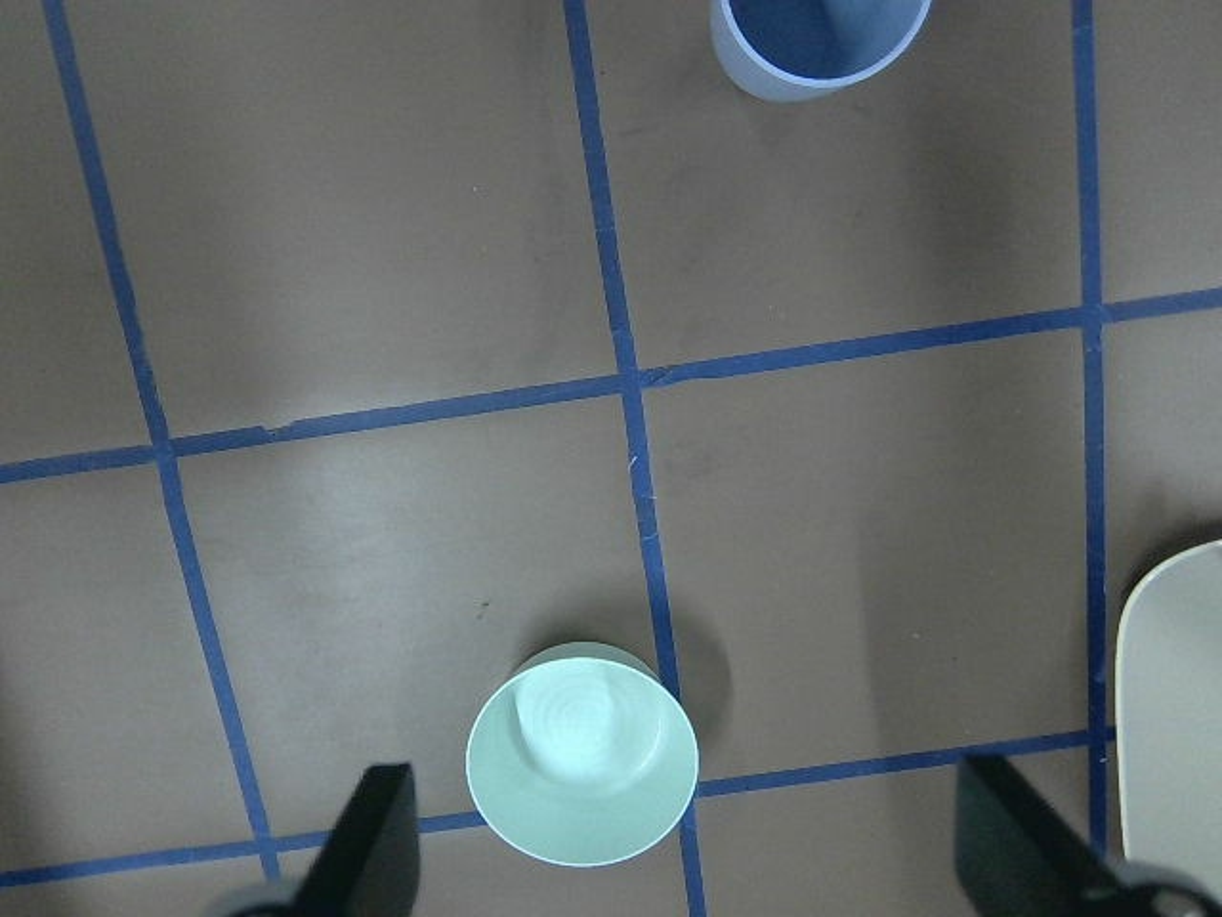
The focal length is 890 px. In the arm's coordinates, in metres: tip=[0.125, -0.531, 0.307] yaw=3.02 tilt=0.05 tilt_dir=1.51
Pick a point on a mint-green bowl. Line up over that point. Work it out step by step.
Mint-green bowl: pixel (583, 753)
Where the gripper would land: (637, 474)
Offset right in the image ~ -0.033 m
Offset up in the image ~ -0.160 m
Image right, in the arm's axes = (cos(yaw), sin(yaw)) = (cos(3.02), sin(3.02)) = (-0.993, 0.121)
Image up, in the arm's axes = (-sin(yaw), cos(yaw)) = (-0.121, -0.993)
Move = offset right * image right + offset up * image up = -0.033 * (-0.993, 0.121) + (-0.160) * (-0.121, -0.993) = (0.052, 0.155) m
Goal = tip + move = (0.125, -0.531) + (0.052, 0.155) = (0.177, -0.376) m
Length of the move = sqrt(0.052**2 + 0.155**2) = 0.163 m
Lined up already (within 0.02 m)? 0.163 >= 0.02, so no
